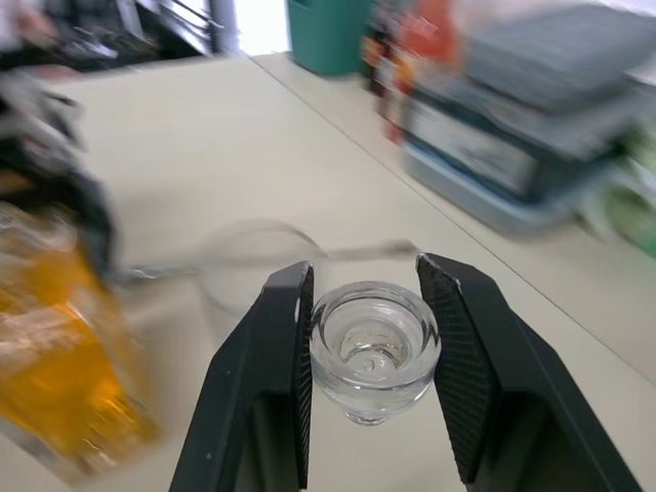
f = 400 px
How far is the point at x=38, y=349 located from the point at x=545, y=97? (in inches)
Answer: Looks like 15.8 inches.
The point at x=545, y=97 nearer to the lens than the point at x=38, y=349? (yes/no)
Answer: No
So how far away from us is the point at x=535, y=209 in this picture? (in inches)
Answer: I'd estimate 13.9 inches.
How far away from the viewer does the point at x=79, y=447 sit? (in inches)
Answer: Close to 7.5 inches.
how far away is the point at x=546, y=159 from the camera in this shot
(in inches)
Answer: Around 12.9 inches.
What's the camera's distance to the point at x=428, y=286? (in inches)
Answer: I'd say 3.7 inches.
